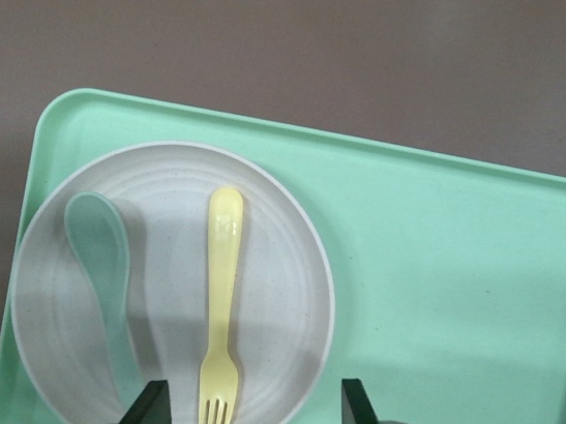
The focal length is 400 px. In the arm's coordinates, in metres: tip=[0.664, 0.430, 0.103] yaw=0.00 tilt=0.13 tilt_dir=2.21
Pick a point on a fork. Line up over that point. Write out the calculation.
Fork: at (218, 376)
Spot straight below the gripper: (276, 339)
Offset right in the image ~ -0.036 m
Offset up in the image ~ -0.021 m
Image right, in the arm's axes = (cos(yaw), sin(yaw)) = (cos(0.00), sin(0.00)) = (1.000, 0.000)
Image up, in the arm's axes = (-sin(yaw), cos(yaw)) = (0.000, 1.000)
Move = offset right * image right + offset up * image up = -0.036 * (1.000, 0.000) + (-0.021) * (0.000, 1.000) = (-0.036, -0.021) m
Target = tip + move = (0.664, 0.430) + (-0.036, -0.021) = (0.628, 0.409) m
Distance to move = sqrt((-0.036)**2 + (-0.021)**2) = 0.042 m
Lined up before moving (within 0.02 m)? 0.042 >= 0.02, so no
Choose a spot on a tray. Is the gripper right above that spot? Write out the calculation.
Tray: at (471, 266)
Spot straight below the gripper: (276, 339)
Offset right in the image ~ 0.126 m
Offset up in the image ~ 0.046 m
Image right, in the arm's axes = (cos(yaw), sin(yaw)) = (cos(0.00), sin(0.00)) = (1.000, 0.000)
Image up, in the arm's axes = (-sin(yaw), cos(yaw)) = (0.000, 1.000)
Move = offset right * image right + offset up * image up = 0.126 * (1.000, 0.000) + 0.046 * (0.000, 1.000) = (0.126, 0.046) m
Target = tip + move = (0.664, 0.430) + (0.126, 0.046) = (0.790, 0.476) m
Distance to move = sqrt(0.126**2 + 0.046**2) = 0.134 m
Lined up (within 0.02 m)? 0.134 >= 0.02, so no
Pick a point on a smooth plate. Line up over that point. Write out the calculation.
Smooth plate: at (160, 183)
Spot straight below the gripper: (276, 339)
Offset right in the image ~ -0.072 m
Offset up in the image ~ 0.103 m
Image right, in the arm's axes = (cos(yaw), sin(yaw)) = (cos(0.00), sin(0.00)) = (1.000, 0.000)
Image up, in the arm's axes = (-sin(yaw), cos(yaw)) = (0.000, 1.000)
Move = offset right * image right + offset up * image up = -0.072 * (1.000, 0.000) + 0.103 * (0.000, 1.000) = (-0.072, 0.103) m
Target = tip + move = (0.664, 0.430) + (-0.072, 0.103) = (0.592, 0.533) m
Distance to move = sqrt((-0.072)**2 + 0.103**2) = 0.126 m
Lined up before moving (within 0.02 m)? 0.126 >= 0.02, so no
